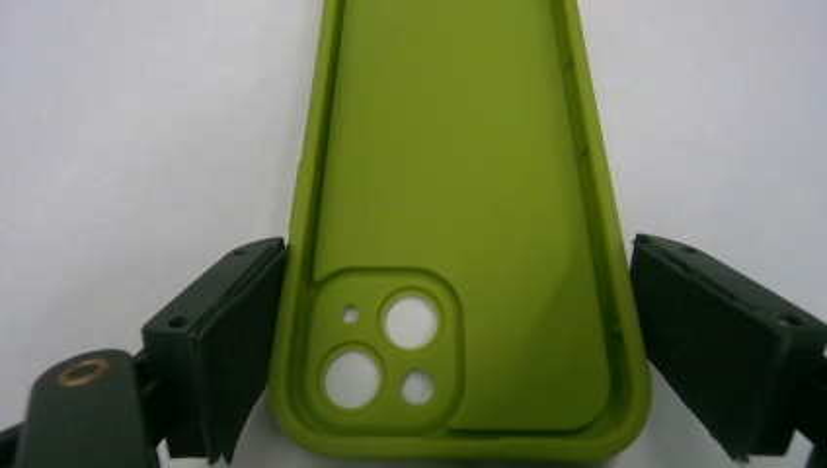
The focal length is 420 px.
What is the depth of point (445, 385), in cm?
8.4
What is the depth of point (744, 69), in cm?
13.2
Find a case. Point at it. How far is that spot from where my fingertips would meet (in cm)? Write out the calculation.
Where the fingertips would meet: pixel (450, 262), depth ~ 11.4 cm
Case: pixel (459, 223), depth ~ 9.7 cm
Ahead = object depth - fingertip depth = 9.7 - 11.4 = -1.7 cm
Right of the fingertips ~ 0.1 cm
Down from the fingertips ~ -1.0 cm
Total distance = sqrt(ahead**2 + right**2 + down**2) = sqrt((-1.7)**2 + 0.1**2 + (-1.0)**2) = 2.0 cm
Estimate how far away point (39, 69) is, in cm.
13.1
